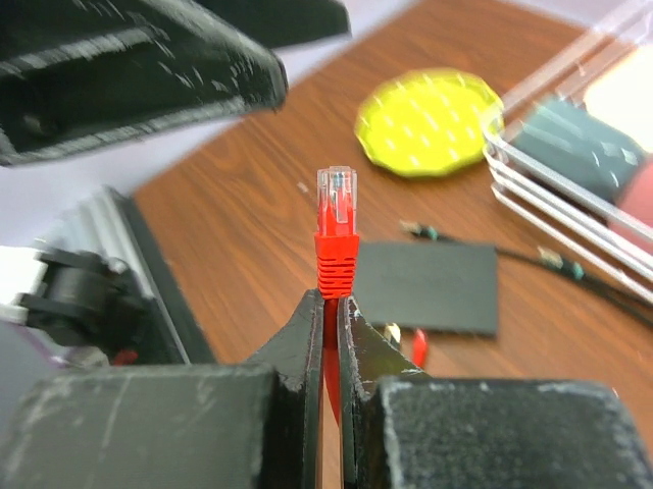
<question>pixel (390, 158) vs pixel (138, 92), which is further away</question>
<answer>pixel (390, 158)</answer>
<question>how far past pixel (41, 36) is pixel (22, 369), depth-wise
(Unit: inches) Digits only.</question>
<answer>16.7</answer>
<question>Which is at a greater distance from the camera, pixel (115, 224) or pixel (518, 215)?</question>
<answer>pixel (115, 224)</answer>
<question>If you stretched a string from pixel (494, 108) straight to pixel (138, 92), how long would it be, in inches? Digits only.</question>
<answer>20.9</answer>
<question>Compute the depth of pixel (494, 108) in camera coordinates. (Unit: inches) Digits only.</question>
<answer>21.3</answer>
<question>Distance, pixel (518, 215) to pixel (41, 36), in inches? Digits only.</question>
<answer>18.1</answer>
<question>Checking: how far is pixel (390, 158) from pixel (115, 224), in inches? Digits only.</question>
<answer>17.2</answer>
